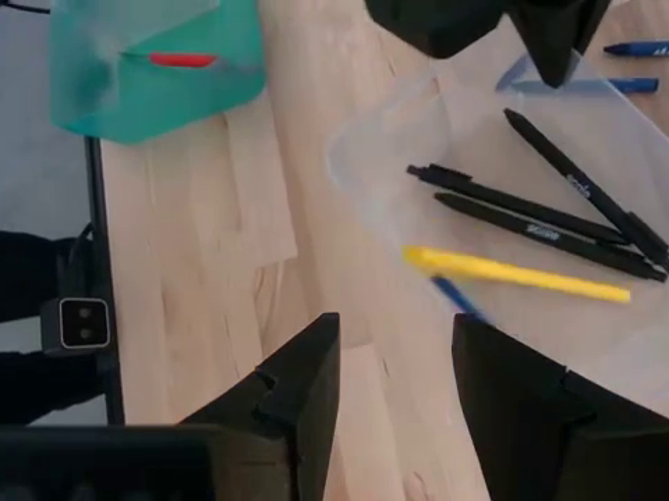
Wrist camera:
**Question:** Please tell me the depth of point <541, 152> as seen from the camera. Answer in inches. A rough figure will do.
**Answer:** 12in

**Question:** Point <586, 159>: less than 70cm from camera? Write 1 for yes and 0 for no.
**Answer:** 1

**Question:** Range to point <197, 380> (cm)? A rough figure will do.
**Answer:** 38cm

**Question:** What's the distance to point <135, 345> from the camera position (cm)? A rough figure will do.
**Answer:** 41cm

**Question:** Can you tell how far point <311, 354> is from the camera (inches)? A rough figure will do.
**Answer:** 3in

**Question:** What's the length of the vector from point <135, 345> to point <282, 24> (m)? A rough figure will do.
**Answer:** 0.31m

